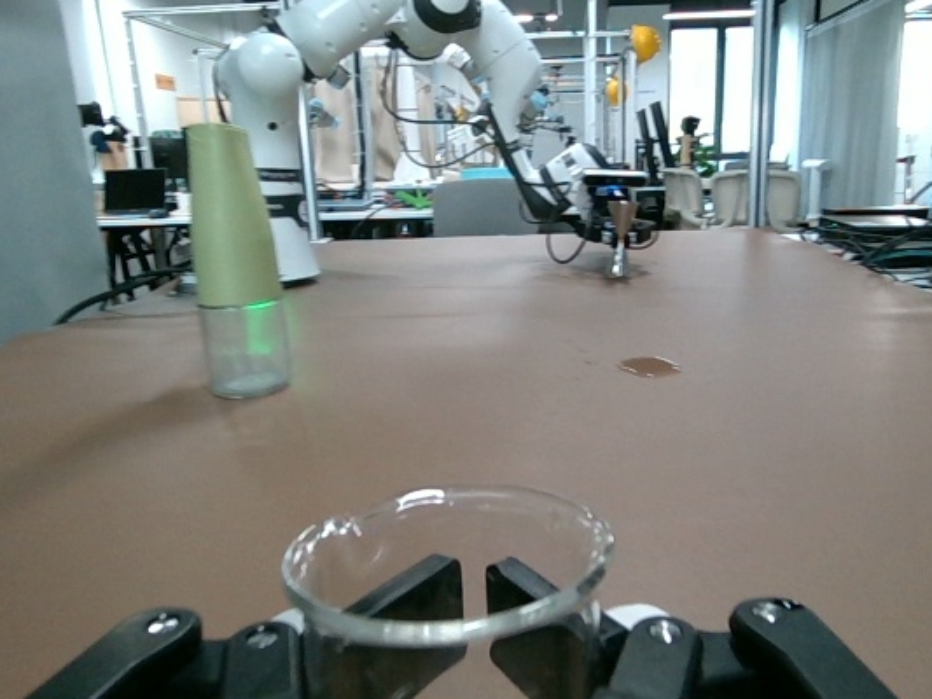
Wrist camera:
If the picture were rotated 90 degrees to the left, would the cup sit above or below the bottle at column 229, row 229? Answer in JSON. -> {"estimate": "above"}
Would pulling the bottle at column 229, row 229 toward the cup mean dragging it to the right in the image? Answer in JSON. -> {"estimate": "yes"}
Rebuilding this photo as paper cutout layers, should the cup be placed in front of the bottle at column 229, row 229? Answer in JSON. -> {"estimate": "yes"}
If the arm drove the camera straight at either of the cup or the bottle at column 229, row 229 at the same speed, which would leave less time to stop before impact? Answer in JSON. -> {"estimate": "the cup"}
